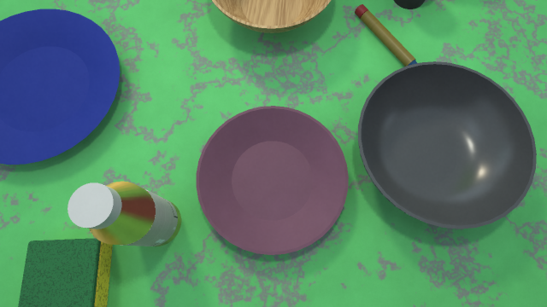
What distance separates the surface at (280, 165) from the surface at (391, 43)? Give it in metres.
Around 0.199 meters.
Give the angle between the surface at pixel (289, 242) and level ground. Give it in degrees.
Around 33°.
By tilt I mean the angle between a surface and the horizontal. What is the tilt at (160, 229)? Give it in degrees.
Around 90°.
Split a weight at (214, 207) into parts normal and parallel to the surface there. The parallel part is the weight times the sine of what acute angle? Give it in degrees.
Around 33°.
